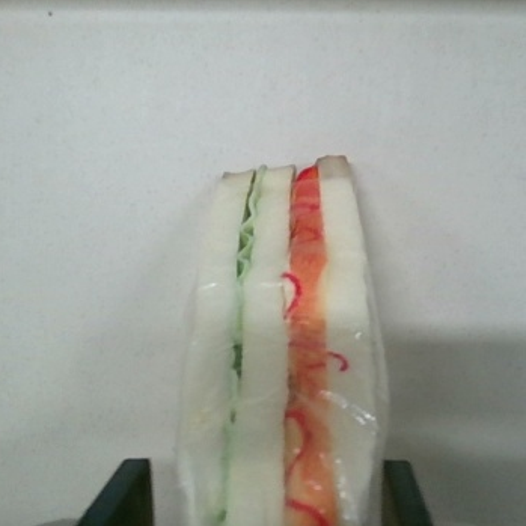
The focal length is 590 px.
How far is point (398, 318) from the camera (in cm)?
21.8
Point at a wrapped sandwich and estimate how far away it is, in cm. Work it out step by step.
Pixel: (278, 394)
Endpoints: (179, 399), (389, 404)
Size in the image = sqrt((389 - 179)^2 + (404 - 399)^2) = 210 px
True size: about 5.3 cm
Depth = focal length * true size / size in the image = 590 * 5.3 / 210 = 14.9 cm
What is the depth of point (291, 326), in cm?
15.3
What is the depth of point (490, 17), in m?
0.208
